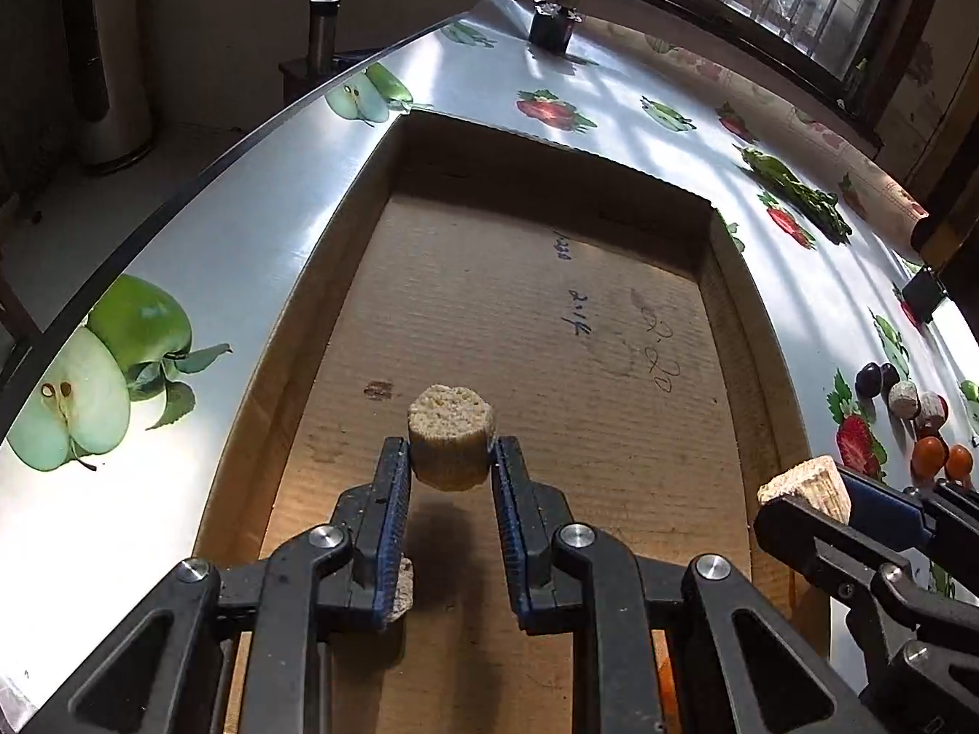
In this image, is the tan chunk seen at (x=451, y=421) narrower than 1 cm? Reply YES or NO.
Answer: NO
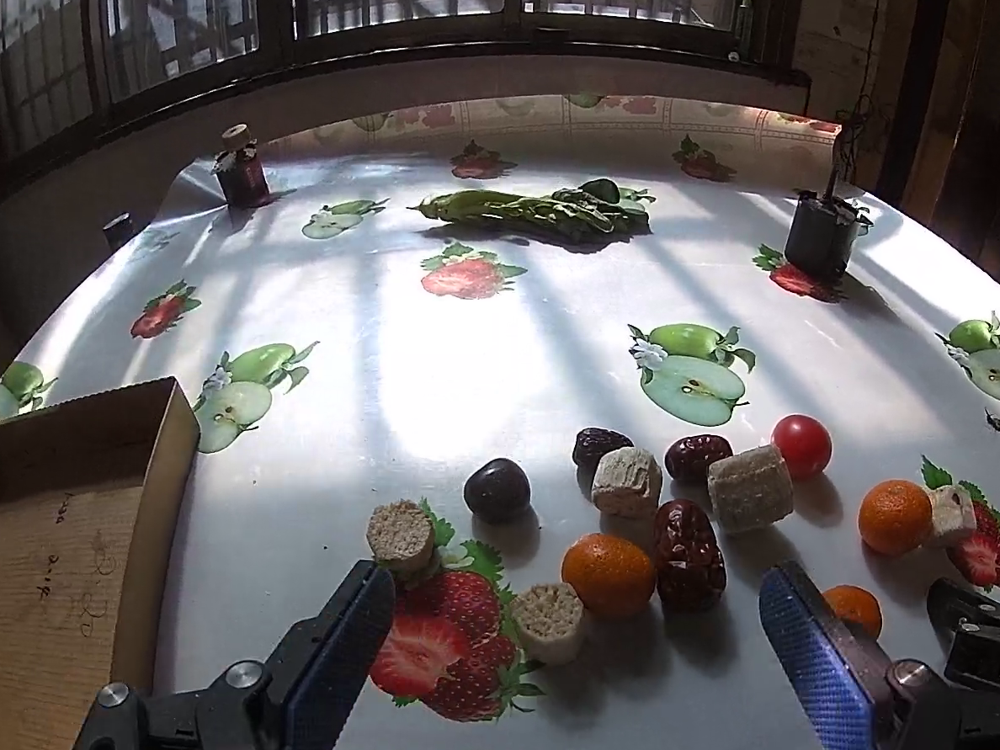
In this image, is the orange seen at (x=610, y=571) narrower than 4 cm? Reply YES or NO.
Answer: YES
